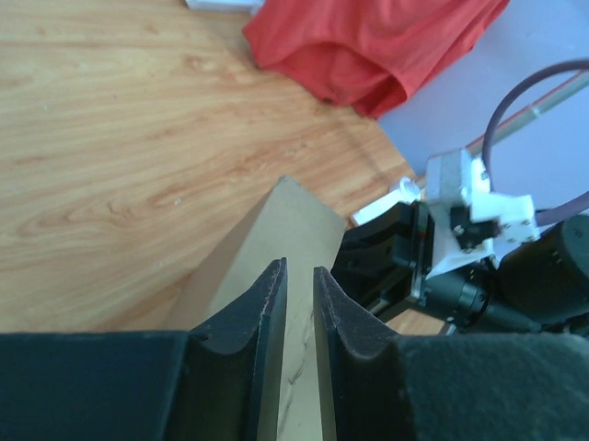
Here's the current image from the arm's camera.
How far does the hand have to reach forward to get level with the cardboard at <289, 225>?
Approx. 68 millimetres

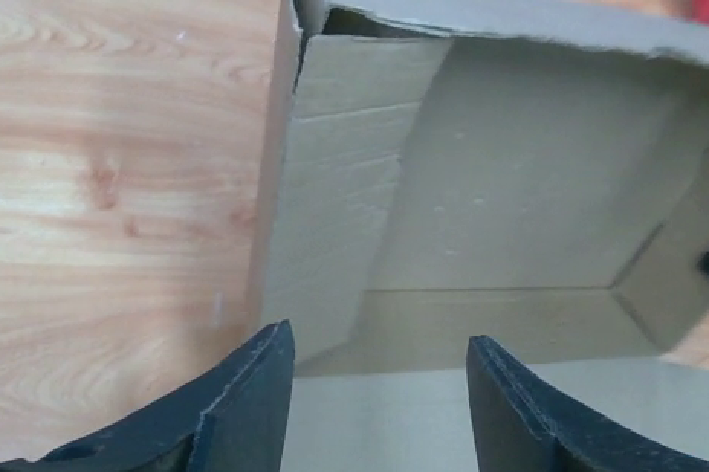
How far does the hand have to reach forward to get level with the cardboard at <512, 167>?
Approx. 156 millimetres

